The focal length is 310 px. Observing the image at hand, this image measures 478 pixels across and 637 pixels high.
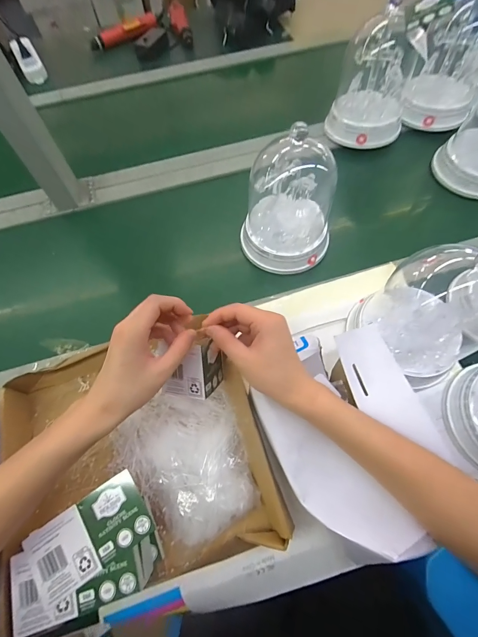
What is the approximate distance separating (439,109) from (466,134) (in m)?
0.113

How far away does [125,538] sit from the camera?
0.320m

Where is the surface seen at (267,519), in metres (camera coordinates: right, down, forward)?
(0.034, 0.241, 0.370)

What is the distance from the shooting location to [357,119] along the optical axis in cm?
63.7

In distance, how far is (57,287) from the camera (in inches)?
71.37

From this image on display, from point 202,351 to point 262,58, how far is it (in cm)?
91.6

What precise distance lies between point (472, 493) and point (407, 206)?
0.602 m

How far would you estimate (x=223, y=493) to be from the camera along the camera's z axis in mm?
363

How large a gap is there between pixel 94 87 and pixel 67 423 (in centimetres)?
87.3

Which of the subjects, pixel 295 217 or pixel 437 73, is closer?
pixel 295 217

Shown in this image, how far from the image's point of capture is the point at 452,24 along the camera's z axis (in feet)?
1.948

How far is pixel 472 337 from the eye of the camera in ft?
1.370

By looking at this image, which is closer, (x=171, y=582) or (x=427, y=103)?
(x=171, y=582)

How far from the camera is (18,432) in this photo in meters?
0.417

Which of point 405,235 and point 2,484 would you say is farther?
point 405,235

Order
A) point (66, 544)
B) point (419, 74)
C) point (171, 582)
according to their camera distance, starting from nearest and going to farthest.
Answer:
point (66, 544) < point (171, 582) < point (419, 74)

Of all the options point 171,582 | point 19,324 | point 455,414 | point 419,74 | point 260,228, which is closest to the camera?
point 171,582

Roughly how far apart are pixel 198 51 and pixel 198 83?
75 millimetres

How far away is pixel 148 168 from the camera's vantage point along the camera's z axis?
660mm

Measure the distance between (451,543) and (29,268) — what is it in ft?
6.034

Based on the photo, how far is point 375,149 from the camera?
0.673m

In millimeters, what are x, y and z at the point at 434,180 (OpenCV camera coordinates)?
(403, -285, 659)

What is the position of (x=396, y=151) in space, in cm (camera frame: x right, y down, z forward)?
(32.9, -34.9, 66.6)
